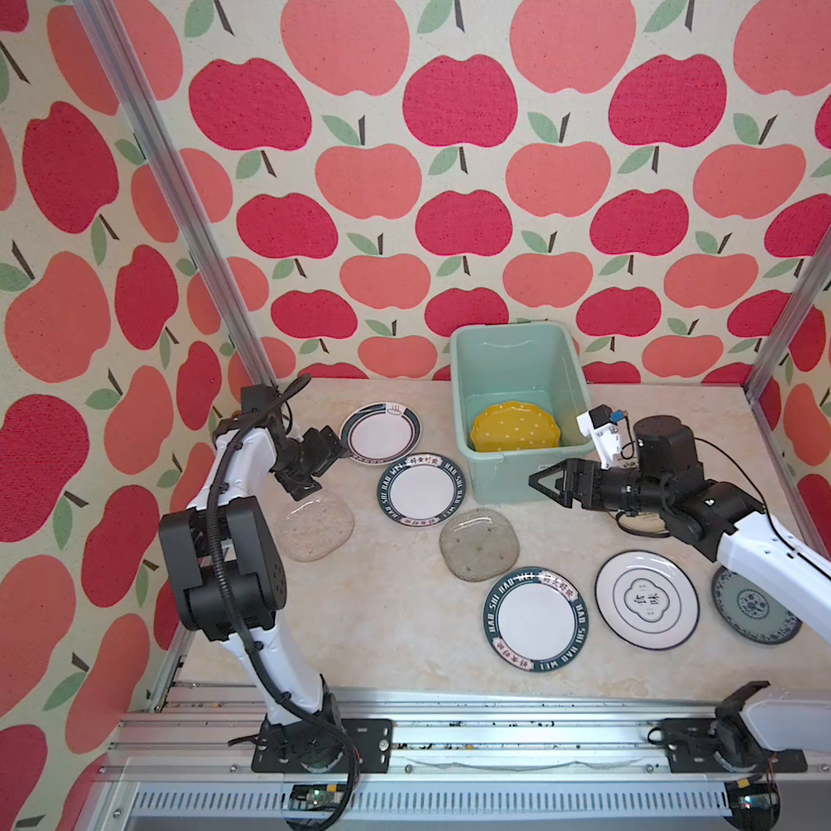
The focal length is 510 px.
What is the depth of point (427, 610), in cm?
89.4
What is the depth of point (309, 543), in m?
0.972
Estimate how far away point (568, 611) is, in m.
0.881
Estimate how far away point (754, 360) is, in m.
1.215
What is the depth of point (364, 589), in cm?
92.1
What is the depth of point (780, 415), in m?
1.169
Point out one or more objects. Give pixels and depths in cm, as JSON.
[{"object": "large green rim lettered plate", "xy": [536, 619], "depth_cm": 87.1}, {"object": "yellow polka dot plate", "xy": [503, 427], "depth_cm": 114.1}, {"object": "grey clear glass plate", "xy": [478, 543], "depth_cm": 97.4}, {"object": "white plate black line pattern", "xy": [646, 599], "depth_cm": 89.5}]
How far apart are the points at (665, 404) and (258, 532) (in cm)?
98.7
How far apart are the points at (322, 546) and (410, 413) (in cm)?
35.5
